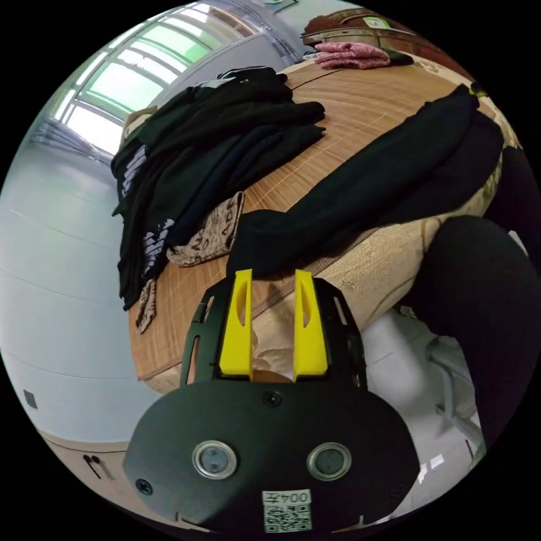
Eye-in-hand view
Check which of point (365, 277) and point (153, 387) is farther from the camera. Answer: Point (153, 387)
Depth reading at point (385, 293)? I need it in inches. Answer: 7.3 inches
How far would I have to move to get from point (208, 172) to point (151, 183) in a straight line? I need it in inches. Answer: 6.0 inches
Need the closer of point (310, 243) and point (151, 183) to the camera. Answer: Point (310, 243)
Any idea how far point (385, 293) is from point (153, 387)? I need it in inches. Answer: 30.0 inches
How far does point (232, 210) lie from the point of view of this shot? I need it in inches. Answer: 11.8 inches
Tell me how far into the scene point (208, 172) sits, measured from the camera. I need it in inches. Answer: 11.0 inches
